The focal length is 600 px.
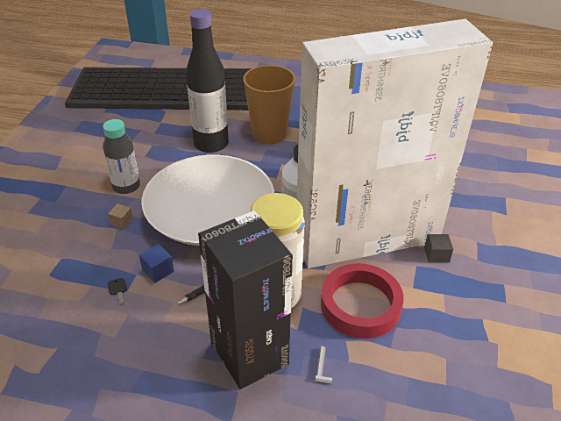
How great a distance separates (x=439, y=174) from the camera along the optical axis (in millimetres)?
768

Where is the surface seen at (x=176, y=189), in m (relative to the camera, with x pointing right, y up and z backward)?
(-0.159, 0.033, -0.915)

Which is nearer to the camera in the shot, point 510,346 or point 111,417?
point 111,417

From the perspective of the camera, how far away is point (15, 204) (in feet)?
2.98

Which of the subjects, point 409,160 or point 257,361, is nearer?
point 257,361

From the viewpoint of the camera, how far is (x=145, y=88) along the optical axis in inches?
44.50

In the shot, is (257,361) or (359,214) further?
(359,214)

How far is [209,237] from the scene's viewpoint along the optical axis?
23.44 inches

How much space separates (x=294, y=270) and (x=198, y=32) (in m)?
0.39

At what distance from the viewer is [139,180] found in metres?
0.94

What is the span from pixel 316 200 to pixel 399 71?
0.18 meters

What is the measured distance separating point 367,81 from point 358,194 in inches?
6.29

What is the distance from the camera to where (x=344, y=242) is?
31.66 inches

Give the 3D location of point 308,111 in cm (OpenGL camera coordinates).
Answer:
(3.2, 11.0, -67.8)

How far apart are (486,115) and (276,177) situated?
1.345 ft

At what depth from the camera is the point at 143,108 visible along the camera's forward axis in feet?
3.61

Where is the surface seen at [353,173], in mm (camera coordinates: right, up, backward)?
(87, 44, -724)

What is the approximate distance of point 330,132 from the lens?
2.208 feet

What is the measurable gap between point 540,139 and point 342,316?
53.4cm

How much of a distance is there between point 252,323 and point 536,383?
338 mm

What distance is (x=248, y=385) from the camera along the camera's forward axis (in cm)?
68.7
